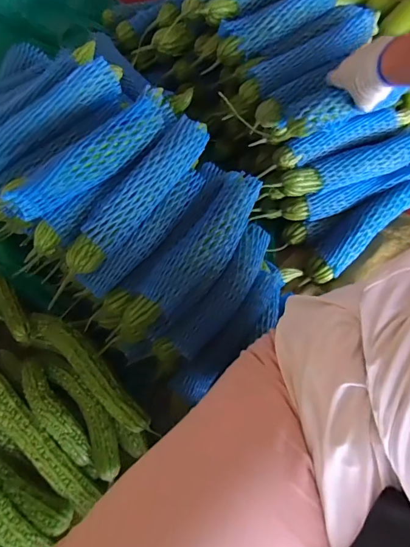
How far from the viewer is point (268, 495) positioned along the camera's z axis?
12.26 inches

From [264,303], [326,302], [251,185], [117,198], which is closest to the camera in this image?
[326,302]

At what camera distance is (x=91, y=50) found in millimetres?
597

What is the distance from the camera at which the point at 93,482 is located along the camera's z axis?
572 millimetres

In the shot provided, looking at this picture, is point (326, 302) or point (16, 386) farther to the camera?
point (16, 386)

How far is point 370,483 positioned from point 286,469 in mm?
63

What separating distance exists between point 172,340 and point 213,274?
0.364 ft

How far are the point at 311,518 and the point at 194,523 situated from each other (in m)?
0.096

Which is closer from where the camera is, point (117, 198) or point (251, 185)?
point (117, 198)

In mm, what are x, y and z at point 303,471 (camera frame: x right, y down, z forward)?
(81, 163, 322)

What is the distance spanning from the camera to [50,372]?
2.004ft

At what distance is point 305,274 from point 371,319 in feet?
1.391

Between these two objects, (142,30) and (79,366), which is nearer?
(79,366)

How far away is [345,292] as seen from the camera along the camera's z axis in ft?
1.378

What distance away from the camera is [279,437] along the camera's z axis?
334 mm

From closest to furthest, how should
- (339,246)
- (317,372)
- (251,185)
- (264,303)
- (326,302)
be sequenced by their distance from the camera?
(317,372) < (326,302) < (251,185) < (264,303) < (339,246)

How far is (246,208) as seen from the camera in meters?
0.552

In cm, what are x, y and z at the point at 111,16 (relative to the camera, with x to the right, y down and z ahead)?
(-21.7, -59.7, 85.6)

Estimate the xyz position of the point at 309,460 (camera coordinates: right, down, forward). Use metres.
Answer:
(0.087, 0.156, 0.327)

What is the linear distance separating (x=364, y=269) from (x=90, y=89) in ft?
1.886

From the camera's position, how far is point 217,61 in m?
0.662

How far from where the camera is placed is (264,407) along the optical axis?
1.164ft

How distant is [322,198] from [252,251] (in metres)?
0.211
